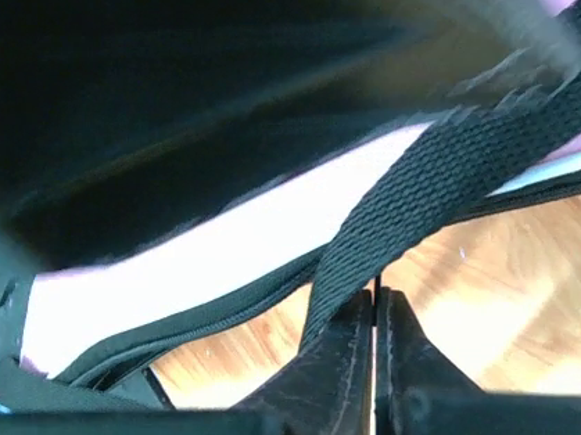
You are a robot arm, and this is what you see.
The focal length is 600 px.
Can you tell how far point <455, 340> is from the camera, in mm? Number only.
204

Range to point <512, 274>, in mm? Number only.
191

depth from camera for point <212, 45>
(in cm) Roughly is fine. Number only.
6

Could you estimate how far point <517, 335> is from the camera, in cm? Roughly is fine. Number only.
19

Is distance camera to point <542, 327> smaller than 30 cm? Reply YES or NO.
YES

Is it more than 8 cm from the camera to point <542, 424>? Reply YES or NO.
NO

